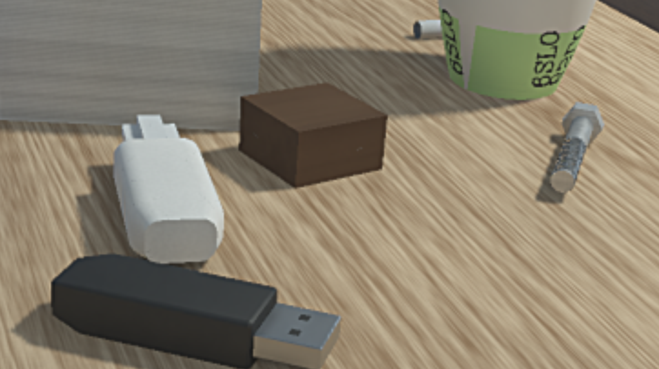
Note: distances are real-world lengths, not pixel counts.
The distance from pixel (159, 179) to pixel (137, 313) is 1.7 inches.
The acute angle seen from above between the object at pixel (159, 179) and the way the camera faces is 16 degrees.
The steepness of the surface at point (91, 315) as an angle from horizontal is 90 degrees.
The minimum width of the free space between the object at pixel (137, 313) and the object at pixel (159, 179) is 0.5 inches.
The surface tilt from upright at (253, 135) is 0 degrees.
